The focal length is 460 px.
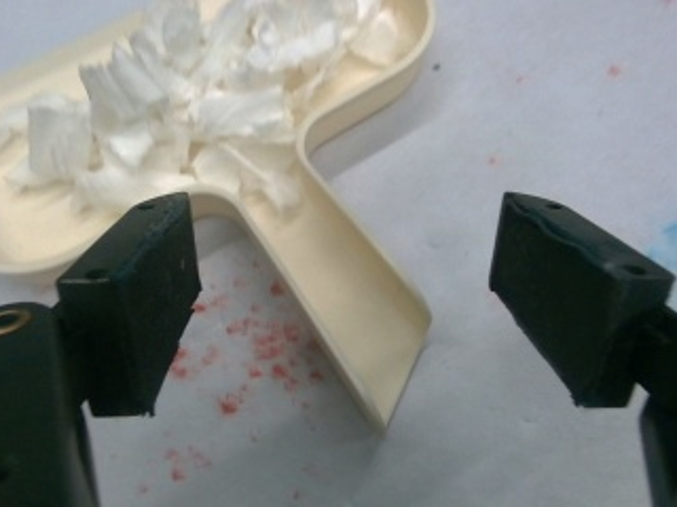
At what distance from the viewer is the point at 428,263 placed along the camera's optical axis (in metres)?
0.14

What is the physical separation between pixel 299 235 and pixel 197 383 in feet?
0.18

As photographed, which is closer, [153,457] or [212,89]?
[153,457]

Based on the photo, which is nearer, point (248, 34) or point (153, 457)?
point (153, 457)

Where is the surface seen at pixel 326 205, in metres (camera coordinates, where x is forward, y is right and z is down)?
(0.149, -0.004, -0.015)

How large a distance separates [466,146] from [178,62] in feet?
0.33

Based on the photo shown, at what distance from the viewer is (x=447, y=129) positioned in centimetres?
16.1

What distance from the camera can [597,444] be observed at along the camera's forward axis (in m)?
0.12

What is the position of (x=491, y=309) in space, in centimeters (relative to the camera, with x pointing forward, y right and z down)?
(13.7, 4.5, 1.6)

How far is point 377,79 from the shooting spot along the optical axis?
0.15m

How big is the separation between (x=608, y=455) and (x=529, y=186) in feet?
0.27

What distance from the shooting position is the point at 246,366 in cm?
13.1

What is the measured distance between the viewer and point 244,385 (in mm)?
129

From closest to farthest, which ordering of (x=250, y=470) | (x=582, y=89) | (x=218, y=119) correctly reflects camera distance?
(x=250, y=470), (x=218, y=119), (x=582, y=89)

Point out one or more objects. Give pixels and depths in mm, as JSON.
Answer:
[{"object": "cream dustpan", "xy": [339, 286], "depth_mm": 140}]

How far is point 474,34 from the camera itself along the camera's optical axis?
6.97 inches

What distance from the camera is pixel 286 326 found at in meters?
0.14
